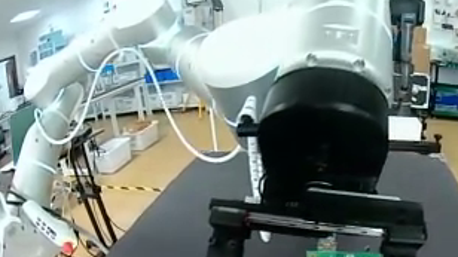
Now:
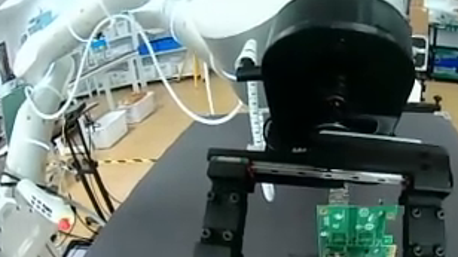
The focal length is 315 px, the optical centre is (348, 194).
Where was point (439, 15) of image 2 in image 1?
[441, 52]
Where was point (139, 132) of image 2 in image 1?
[142, 160]
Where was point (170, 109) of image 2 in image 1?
[173, 140]
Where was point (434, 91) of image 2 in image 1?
[435, 129]
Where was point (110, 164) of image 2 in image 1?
[113, 190]
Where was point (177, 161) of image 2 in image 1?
[179, 196]
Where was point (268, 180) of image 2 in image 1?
[263, 228]
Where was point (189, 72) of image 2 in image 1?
[194, 103]
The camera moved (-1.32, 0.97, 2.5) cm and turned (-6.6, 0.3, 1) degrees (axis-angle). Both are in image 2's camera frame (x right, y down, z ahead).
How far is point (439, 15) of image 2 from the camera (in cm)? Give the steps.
Same point in image 1: (441, 52)
Lens distortion: too large to triangulate
Estimated depth ≈ 343.3 cm
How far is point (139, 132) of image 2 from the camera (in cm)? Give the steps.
Same point in image 1: (142, 160)
Lens distortion: too large to triangulate
Estimated depth ≈ 256.3 cm
